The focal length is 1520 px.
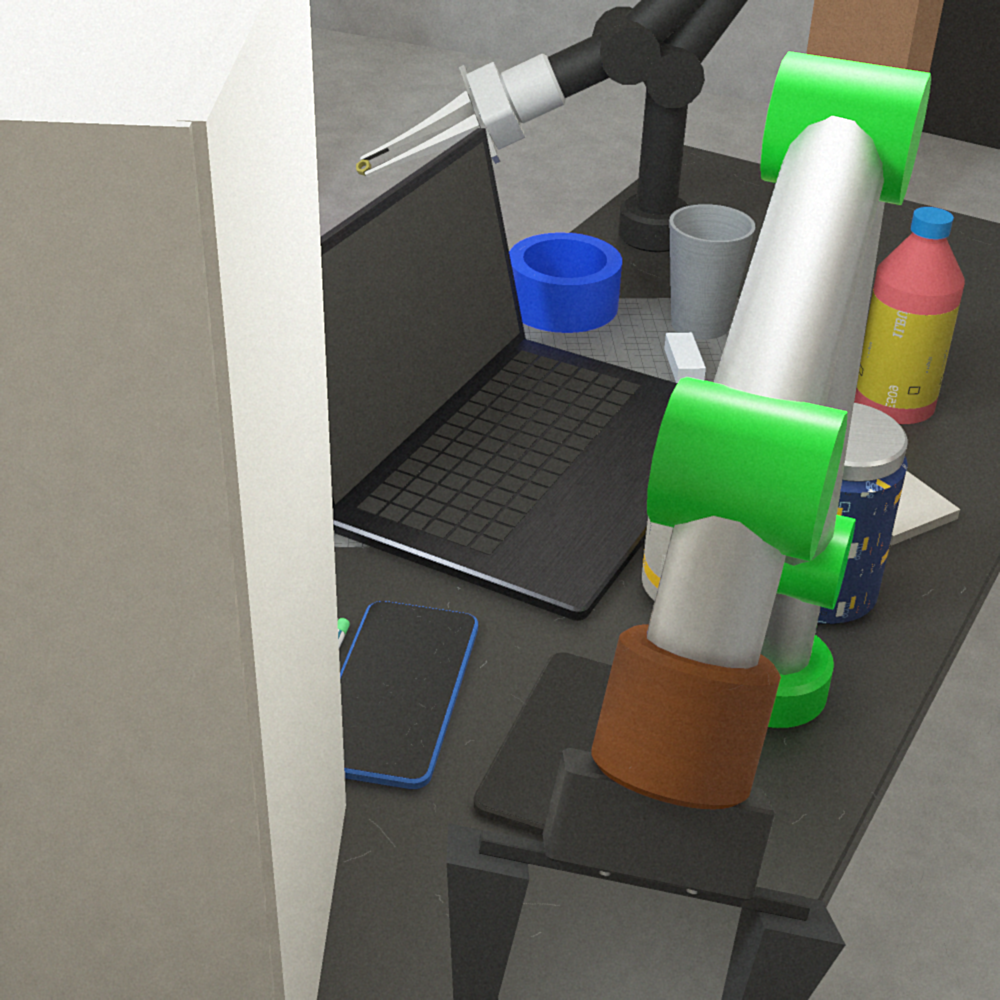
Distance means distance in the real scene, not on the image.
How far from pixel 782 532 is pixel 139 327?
230mm

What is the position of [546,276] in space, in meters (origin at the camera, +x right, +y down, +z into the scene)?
(0.041, -0.197, 1.340)

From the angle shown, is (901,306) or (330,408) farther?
(901,306)

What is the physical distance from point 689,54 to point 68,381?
1.018m

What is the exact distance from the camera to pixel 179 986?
0.661 meters

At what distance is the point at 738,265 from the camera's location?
1.311m

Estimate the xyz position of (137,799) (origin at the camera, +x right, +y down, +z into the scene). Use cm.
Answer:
(-14.1, 11.7, 59.2)

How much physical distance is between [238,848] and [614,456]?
0.629 metres

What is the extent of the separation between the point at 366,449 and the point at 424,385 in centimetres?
8.9

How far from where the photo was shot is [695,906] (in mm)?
846

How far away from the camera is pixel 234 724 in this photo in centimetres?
56.6

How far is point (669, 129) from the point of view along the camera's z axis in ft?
4.684

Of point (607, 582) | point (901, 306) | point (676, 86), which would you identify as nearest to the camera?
point (607, 582)

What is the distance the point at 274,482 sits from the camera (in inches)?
22.85

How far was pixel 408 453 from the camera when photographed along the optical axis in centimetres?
117.5

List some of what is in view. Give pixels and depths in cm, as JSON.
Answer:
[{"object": "cup", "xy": [707, 267], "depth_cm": 130.3}, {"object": "block", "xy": [684, 356], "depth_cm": 129.5}]

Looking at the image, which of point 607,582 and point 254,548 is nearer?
point 254,548

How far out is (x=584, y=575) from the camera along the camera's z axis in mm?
1059
